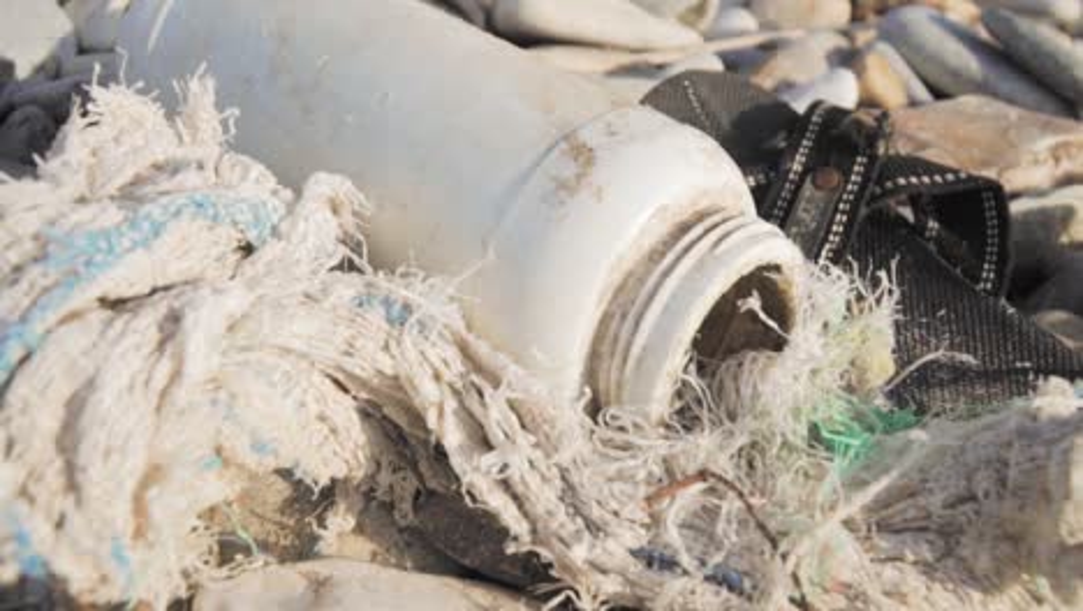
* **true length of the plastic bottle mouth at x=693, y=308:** 5 cm
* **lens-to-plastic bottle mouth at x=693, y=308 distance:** 40 cm
